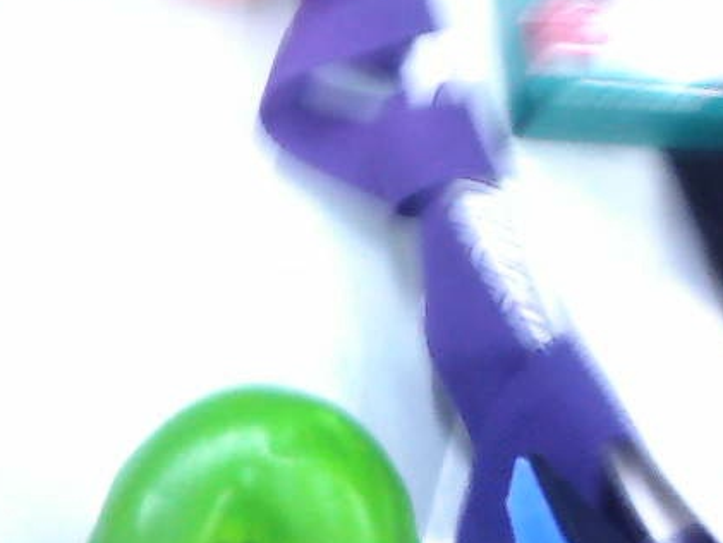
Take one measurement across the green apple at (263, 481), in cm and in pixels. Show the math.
Real size ≈ 6.9 cm
Edge pixels: (114, 481), (402, 481)
Size in the image = 402 - 114 = 288 px
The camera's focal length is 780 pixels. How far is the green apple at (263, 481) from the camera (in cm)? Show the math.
Depth = focal length × real size / size in the image = 780 × 6.9 / 288 = 18.7 cm
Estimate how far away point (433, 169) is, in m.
0.240
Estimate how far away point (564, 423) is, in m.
0.196
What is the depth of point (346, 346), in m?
0.267
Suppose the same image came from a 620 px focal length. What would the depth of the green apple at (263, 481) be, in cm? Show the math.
Depth = focal length × real size / size in the image = 620 × 6.9 / 288 = 14.9 cm
